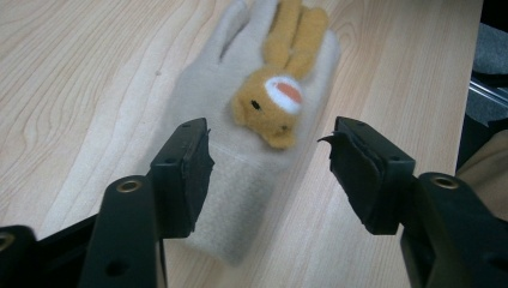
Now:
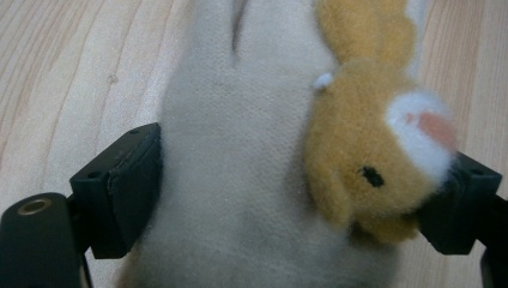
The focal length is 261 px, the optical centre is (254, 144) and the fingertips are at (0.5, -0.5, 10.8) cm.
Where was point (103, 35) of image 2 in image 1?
[155, 49]
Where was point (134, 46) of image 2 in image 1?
[172, 57]
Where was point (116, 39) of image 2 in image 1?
[162, 52]
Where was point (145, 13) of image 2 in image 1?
[180, 40]
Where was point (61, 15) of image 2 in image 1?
[133, 36]
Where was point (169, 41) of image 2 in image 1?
[191, 56]
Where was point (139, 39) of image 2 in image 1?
[175, 53]
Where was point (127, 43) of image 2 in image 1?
[168, 55]
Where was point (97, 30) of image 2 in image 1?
[152, 46]
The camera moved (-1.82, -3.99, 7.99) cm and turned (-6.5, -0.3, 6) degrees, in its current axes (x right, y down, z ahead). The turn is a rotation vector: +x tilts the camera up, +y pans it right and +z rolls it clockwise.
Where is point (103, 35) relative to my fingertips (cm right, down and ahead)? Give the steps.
Match in image 1: (155, 49)
Lens distortion: small
Without the rotation = (155, 49) rotated by (6.5, 0.3, -6) degrees = (141, 26)
Shift in x = 141 − 103 = 38 px
Pixels from centre = 141 − 254 = -113 px
Depth = (focal length × move right − pixels from centre × move ahead) / shift = (261 × (-1.82) − (-113) × 7.99) / 38 = (-475.02 − (-902.87)) / 38 = 427.85 / 38 = 11.3 cm
Right of the camera = (x − centre x) × depth / focal length = (103 − 254) × 11.3 / 261 = -6.5 cm
Down from the camera = (y − centre y) × depth / focal length = (35 − 144) × 11.3 / 261 = -4.7 cm
Offset = (right, down, depth) − fingertips = (-6.5, -4.7, 11.3) − (0.5, -0.5, 10.8) = (-7.0, -4.2, 0.5) cm
Is that point where the fingertips would close? no
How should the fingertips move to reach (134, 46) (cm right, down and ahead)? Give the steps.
Match in image 1: (172, 57)
Lens distortion: small
Without the rotation = (172, 57) rotated by (6.5, 0.3, -6) degrees = (159, 32)
Shift in x = 159 − 134 = 25 px
Pixels from centre = 159 − 254 = -95 px
Depth = (focal length × move right − pixels from centre × move ahead) / shift = (261 × (-1.82) − (-95) × 7.99) / 25 = (-475.02 − (-759.05)) / 25 = 284.03 / 25 = 11.4 cm
Right of the camera = (x − centre x) × depth / focal length = (134 − 254) × 11.4 / 261 = -5.2 cm
Down from the camera = (y − centre y) × depth / focal length = (46 − 144) × 11.4 / 261 = -4.3 cm
Offset = (right, down, depth) − fingertips = (-5.2, -4.3, 11.4) − (0.5, -0.5, 10.8) = (-5.7, -3.8, 0.6) cm
Is that point where the fingertips would close? no
